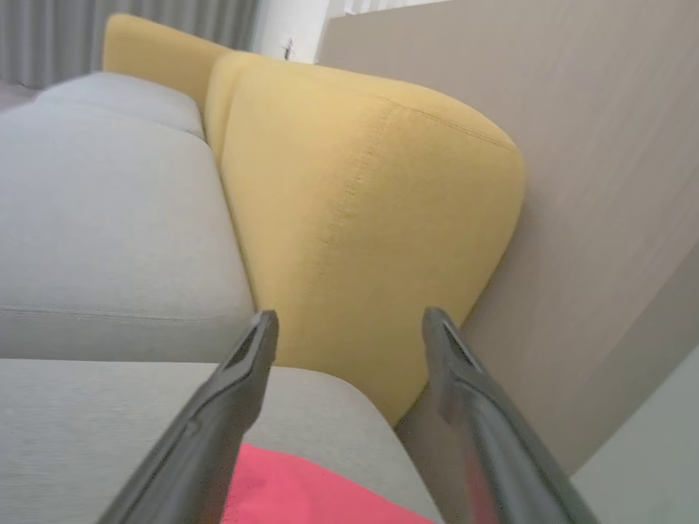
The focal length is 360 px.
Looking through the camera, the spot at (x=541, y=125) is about 545 mm away.
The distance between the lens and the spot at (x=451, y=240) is 478 mm.
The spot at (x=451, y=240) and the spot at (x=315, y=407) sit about 274 mm from each other.
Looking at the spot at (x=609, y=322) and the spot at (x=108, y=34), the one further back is the spot at (x=108, y=34).
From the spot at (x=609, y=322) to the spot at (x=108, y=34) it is 2748 mm.
